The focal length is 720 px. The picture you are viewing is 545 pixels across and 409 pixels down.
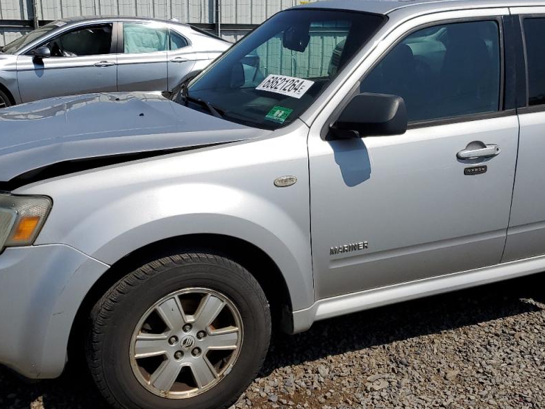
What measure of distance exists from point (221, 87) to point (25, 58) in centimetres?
705

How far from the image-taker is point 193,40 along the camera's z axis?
36.5 ft

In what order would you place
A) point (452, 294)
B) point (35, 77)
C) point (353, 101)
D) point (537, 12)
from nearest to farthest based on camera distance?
point (353, 101), point (537, 12), point (452, 294), point (35, 77)

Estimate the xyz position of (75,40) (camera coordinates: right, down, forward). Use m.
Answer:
(-2.81, -2.34, 10.62)

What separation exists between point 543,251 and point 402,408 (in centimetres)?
138

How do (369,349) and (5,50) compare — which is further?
(5,50)

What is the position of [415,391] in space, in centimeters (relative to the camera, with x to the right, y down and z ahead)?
(74, 96, 367)

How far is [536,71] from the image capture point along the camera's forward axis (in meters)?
3.99

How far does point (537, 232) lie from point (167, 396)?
2.26m

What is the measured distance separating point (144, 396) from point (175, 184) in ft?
3.10

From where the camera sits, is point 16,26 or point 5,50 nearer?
point 5,50

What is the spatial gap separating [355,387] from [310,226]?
0.94 m

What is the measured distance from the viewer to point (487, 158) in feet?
12.4

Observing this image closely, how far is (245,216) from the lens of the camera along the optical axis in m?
3.22

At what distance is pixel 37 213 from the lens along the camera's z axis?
9.68 ft

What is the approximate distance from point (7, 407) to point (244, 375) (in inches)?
44.9

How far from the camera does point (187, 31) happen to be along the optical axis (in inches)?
441

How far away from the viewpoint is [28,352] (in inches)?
119

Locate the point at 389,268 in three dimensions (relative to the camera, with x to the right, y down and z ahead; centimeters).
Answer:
(60, 33, 370)

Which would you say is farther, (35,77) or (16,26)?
(16,26)

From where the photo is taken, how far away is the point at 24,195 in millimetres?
2975

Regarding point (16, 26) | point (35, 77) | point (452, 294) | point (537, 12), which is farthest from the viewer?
point (16, 26)

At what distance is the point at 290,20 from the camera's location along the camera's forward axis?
14.3ft
